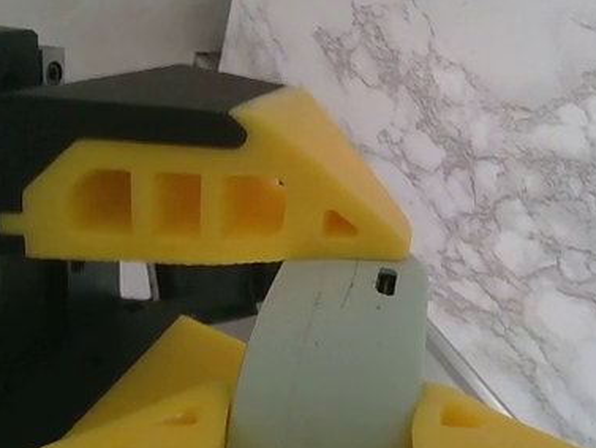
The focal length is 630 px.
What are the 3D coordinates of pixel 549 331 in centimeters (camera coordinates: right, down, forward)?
(13.4, 5.7, 33.3)

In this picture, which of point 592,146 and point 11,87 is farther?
point 592,146

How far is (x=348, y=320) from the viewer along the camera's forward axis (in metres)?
0.091

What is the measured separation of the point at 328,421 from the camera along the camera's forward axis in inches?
3.25

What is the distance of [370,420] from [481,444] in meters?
0.015

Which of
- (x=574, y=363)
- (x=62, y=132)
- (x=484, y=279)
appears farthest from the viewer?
(x=484, y=279)

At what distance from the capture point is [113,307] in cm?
15.9

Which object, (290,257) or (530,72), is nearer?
(290,257)

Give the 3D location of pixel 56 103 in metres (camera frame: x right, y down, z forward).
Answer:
(-0.035, -0.018, 0.091)

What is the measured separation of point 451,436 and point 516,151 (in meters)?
0.291

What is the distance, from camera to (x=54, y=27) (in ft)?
2.007

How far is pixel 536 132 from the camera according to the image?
327mm

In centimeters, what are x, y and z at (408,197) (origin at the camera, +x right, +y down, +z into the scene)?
(7.5, -1.8, 42.0)

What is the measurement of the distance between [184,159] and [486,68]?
297 millimetres

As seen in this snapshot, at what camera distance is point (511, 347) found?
357 mm

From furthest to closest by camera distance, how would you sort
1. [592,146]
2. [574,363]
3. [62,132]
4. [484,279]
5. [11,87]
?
1. [484,279]
2. [574,363]
3. [592,146]
4. [11,87]
5. [62,132]

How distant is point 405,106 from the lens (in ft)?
1.360

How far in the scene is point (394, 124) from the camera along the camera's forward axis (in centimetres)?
42.6

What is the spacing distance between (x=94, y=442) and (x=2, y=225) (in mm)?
40

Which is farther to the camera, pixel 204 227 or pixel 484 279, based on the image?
pixel 484 279

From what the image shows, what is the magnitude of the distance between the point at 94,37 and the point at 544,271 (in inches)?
19.99

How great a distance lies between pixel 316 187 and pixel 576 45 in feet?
0.845

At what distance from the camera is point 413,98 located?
0.407 meters
